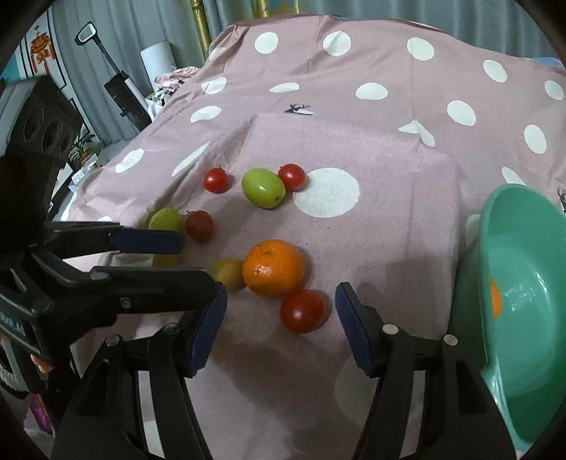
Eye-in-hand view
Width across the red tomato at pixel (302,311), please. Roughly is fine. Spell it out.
Three centimetres.
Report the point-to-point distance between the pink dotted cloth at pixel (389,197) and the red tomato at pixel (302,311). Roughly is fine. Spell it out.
Fourteen centimetres.
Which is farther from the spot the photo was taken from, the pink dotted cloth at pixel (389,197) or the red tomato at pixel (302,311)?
The pink dotted cloth.
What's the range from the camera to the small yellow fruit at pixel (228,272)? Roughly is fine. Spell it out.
Sixteen centimetres.
